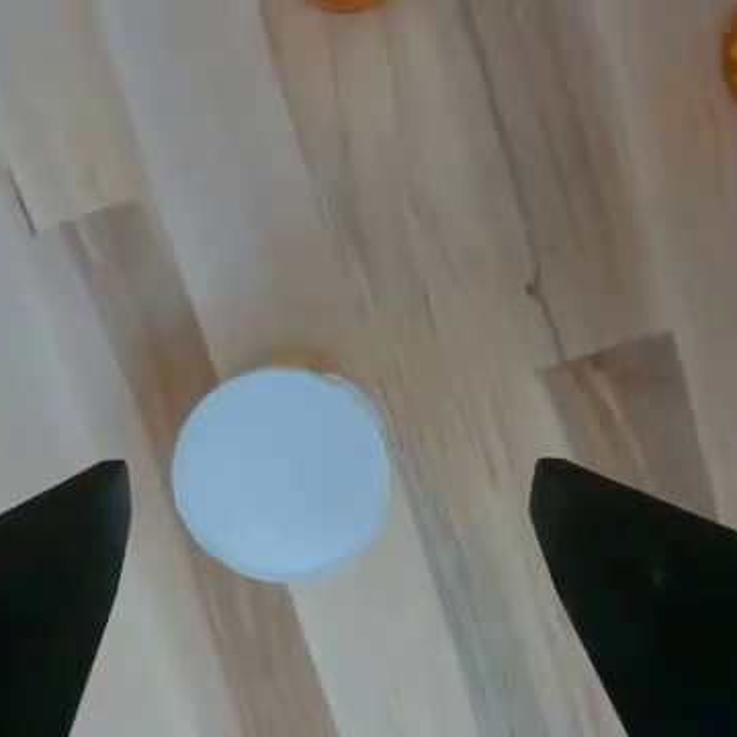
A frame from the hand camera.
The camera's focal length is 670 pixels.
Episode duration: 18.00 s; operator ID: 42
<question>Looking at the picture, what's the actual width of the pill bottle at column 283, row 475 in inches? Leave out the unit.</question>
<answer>1.7</answer>
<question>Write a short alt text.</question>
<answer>Round white-topped object between black gripper fingers</answer>
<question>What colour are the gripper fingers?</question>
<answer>Black</answer>
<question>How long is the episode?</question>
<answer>18.00 s</answer>
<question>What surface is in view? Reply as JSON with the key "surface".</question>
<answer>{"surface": "wood planks"}</answer>
